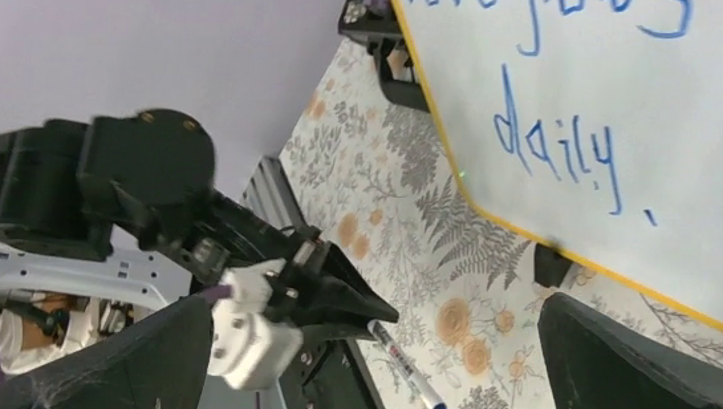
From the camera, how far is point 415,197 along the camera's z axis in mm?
577

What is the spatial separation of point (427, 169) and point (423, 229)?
2.45 inches

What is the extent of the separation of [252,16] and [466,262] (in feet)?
1.610

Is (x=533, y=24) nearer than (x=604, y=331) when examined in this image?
No

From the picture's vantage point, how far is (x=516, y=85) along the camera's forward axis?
329mm

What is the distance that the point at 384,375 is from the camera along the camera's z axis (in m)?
0.544

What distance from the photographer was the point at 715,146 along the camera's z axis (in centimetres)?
23.7

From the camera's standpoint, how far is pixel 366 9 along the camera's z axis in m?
0.659

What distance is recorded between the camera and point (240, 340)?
0.294 meters

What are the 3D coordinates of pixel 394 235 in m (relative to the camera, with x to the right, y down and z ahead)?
(0.034, 0.033, 0.591)

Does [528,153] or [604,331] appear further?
[528,153]

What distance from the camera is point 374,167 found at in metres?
0.655

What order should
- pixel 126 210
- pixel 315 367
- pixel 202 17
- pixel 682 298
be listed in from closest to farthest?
pixel 682 298 → pixel 126 210 → pixel 315 367 → pixel 202 17

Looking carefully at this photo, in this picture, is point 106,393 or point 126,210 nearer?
point 106,393

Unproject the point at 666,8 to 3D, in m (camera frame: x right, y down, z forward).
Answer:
(0.119, -0.076, 0.222)

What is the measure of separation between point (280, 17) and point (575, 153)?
59.1cm

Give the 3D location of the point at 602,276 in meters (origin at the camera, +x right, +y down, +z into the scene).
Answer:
(0.164, 0.049, 0.382)

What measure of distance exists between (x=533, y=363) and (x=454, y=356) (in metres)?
0.082

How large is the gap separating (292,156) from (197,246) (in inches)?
18.92

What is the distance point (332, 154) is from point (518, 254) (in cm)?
35.4

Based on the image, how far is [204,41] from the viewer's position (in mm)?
797

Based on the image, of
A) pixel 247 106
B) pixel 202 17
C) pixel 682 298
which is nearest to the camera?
pixel 682 298

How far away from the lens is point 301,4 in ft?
2.648
